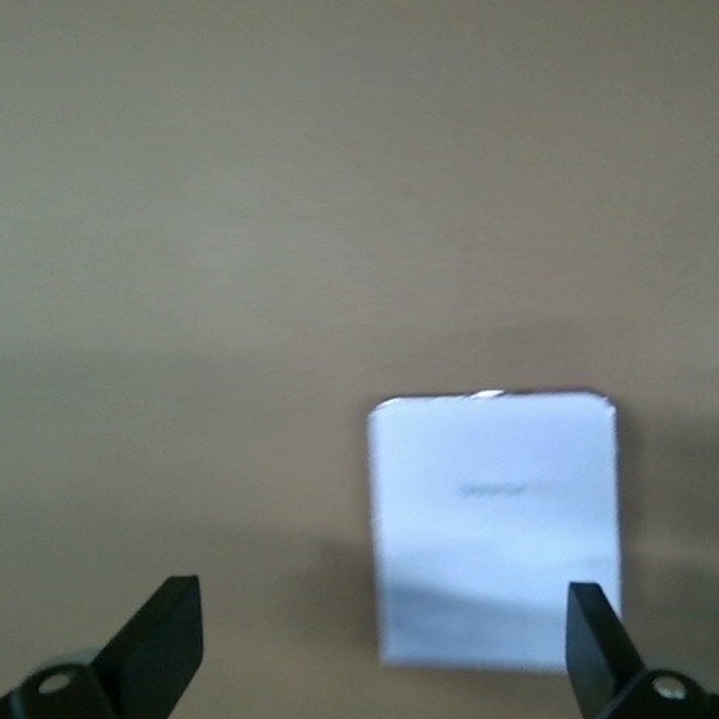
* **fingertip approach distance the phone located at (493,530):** 1.7 inches.
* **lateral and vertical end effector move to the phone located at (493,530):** 1.2 inches to the right; 0.1 inches up.
